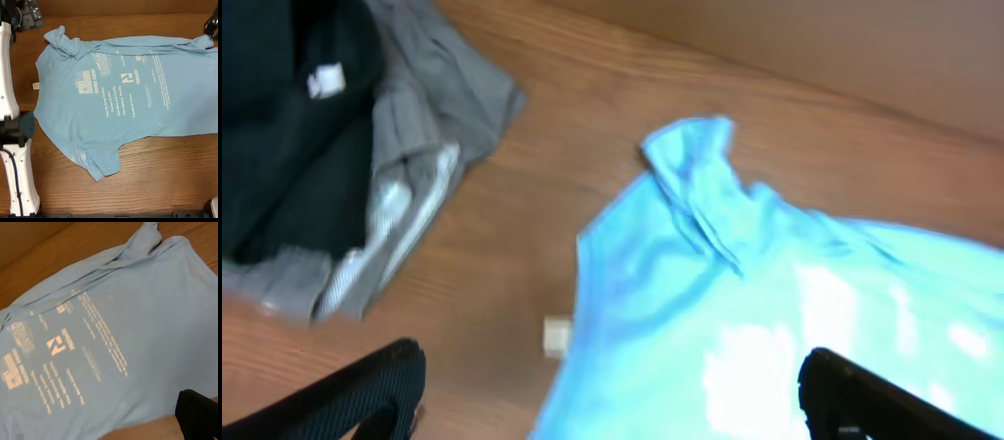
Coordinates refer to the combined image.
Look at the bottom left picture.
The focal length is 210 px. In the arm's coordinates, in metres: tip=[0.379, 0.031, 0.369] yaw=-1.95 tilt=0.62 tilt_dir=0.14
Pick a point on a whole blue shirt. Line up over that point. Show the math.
Whole blue shirt: pixel (119, 343)
Going straight down, the gripper lands at: (138, 356)
Gap right in the image ≈ -0.041 m
Gap up in the image ≈ 0.029 m
Image right, in the arm's axes = (cos(yaw), sin(yaw)) = (cos(-1.95), sin(-1.95)) = (-0.370, -0.929)
Image up, in the arm's axes = (-sin(yaw), cos(yaw)) = (0.929, -0.370)
Move = gap right * image right + gap up * image up = -0.041 * (-0.370, -0.929) + 0.029 * (0.929, -0.370) = (0.042, 0.027) m
New position = tip + move = (0.379, 0.031) + (0.042, 0.027) = (0.421, 0.058) m
Length of the move = sqrt(0.042^2 + 0.027^2) = 0.050 m
Lined up before the move (within 0.02 m)? 0.050 >= 0.02, so no
